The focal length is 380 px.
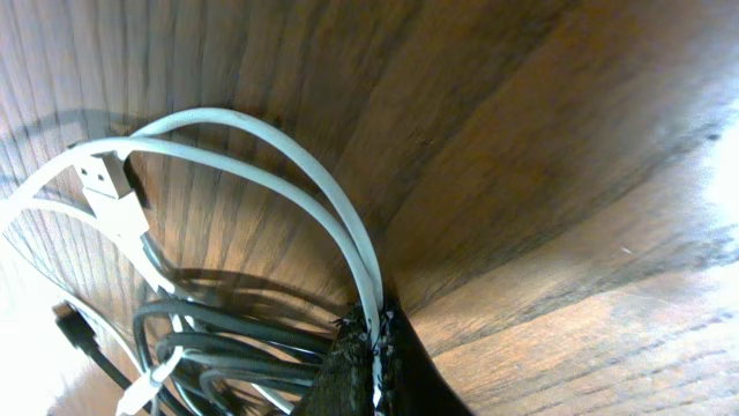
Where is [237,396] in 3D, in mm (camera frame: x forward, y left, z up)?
(171, 59, -87)

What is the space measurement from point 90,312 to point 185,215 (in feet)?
0.453

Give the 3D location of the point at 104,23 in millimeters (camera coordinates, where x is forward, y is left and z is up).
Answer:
(74, 53, 37)

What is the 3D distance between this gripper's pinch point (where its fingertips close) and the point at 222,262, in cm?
4.9

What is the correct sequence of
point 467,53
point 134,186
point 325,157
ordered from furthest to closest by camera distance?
point 134,186 → point 325,157 → point 467,53

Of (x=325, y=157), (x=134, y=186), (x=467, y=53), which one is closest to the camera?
(x=467, y=53)

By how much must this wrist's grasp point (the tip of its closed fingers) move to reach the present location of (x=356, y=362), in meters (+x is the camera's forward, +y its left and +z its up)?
(-0.022, 0.002, 0.005)

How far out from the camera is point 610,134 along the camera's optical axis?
51mm

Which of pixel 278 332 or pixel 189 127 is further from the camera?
pixel 278 332

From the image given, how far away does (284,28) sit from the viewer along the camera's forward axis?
0.198ft

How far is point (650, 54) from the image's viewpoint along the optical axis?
4.4cm

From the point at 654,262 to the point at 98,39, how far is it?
113 mm

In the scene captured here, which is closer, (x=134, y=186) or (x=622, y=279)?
(x=622, y=279)

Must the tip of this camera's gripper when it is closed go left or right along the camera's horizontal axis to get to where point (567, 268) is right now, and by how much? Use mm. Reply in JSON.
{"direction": "right", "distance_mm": 36}

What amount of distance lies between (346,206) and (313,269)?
2.7cm

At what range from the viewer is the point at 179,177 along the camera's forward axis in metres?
0.095

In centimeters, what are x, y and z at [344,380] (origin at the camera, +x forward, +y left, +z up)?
(6.6, 0.4, -3.1)

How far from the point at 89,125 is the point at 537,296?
11.5 centimetres

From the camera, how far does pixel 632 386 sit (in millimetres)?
78

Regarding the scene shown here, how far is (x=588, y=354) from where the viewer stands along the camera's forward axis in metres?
0.077

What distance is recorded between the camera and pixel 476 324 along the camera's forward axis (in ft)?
0.279

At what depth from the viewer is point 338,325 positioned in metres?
0.106

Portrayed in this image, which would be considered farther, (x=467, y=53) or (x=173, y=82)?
(x=173, y=82)

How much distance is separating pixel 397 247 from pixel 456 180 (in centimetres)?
2.2

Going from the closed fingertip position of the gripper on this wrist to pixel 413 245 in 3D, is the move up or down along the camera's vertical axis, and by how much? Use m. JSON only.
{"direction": "up", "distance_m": 0.027}

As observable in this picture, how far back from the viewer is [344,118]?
0.216 ft

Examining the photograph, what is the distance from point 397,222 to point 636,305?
0.045 meters
